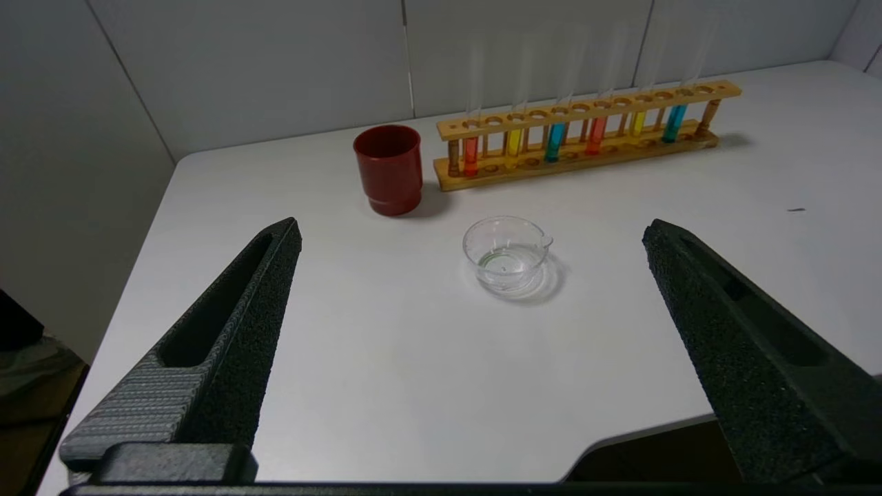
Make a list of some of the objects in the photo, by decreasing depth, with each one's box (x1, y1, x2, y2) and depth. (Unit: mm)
- glass test tube: [464, 39, 484, 176], 753 mm
- glass test tube: [506, 34, 535, 157], 749 mm
- glass test tube: [544, 25, 588, 163], 733 mm
- glass test tube: [629, 3, 670, 140], 730 mm
- glass test tube: [586, 21, 627, 155], 712 mm
- glass test tube: [662, 5, 721, 143], 617 mm
- wooden test tube rack: [433, 80, 741, 192], 594 mm
- red cup: [353, 125, 422, 216], 504 mm
- clear glass beaker: [462, 216, 553, 293], 500 mm

